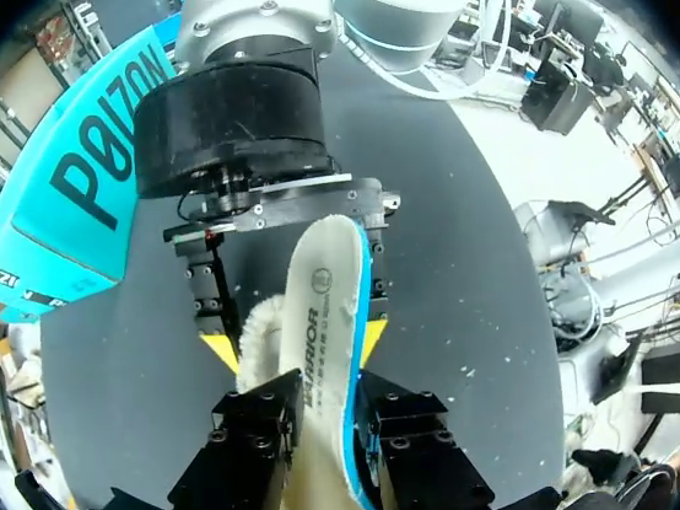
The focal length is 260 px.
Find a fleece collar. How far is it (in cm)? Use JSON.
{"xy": [257, 347], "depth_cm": 14.2}
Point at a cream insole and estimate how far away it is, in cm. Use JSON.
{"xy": [325, 334], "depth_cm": 11.6}
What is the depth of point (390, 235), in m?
0.20
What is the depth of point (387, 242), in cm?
20.4
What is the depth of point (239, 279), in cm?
20.2
